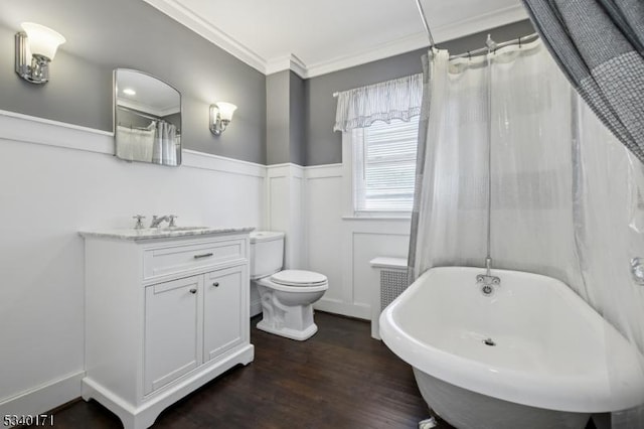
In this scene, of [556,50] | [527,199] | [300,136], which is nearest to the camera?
[556,50]

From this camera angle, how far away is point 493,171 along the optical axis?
1870 mm

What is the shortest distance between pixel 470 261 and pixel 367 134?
57.3 inches

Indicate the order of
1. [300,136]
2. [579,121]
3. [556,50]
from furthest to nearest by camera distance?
[300,136], [579,121], [556,50]

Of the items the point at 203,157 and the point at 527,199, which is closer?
the point at 527,199

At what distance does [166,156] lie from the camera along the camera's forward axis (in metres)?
1.99

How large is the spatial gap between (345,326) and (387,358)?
602 millimetres

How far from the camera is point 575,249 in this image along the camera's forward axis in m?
1.51

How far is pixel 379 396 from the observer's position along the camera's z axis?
1563 millimetres

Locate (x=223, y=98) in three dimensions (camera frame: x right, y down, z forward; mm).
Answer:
(-857, -1015, 2494)

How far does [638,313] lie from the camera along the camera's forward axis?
26.9 inches

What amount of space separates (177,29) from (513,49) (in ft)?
7.64

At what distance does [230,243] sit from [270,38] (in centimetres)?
187

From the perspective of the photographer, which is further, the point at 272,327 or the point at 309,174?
the point at 309,174

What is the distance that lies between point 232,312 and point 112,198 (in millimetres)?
994

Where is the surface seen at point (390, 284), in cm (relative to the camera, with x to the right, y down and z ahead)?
(54, 55, 226)

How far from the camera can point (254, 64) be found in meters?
2.79

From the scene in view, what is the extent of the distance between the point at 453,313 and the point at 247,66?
272 centimetres

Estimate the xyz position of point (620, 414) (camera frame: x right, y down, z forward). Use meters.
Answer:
(0.66, 0.44, 0.63)

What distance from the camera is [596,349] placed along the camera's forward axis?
1.03m

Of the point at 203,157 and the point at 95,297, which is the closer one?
the point at 95,297

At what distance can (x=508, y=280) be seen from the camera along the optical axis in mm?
1752

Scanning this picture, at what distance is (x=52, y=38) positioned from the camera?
140 cm
